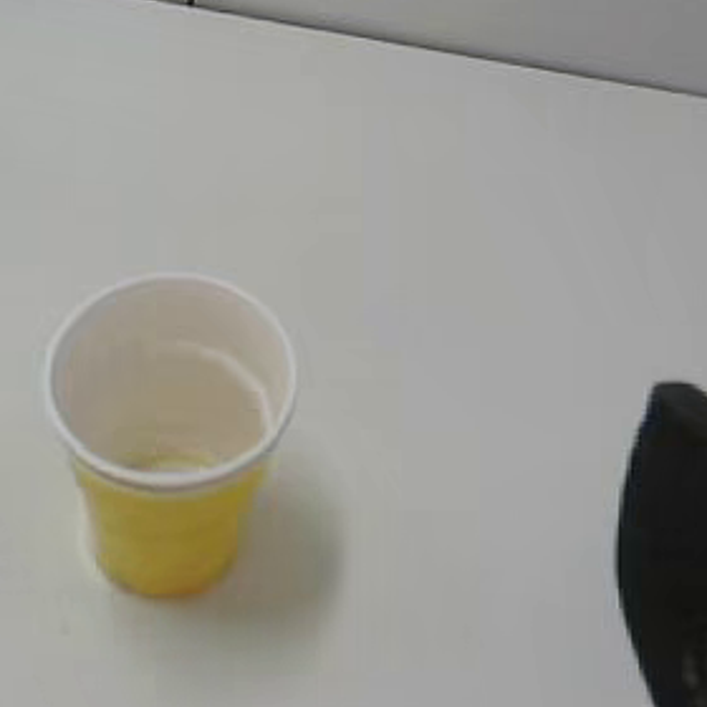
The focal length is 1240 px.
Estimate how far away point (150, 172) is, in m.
0.496
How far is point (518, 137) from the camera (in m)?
0.528
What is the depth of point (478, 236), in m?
0.491
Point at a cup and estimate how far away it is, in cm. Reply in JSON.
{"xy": [170, 374], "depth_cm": 37.6}
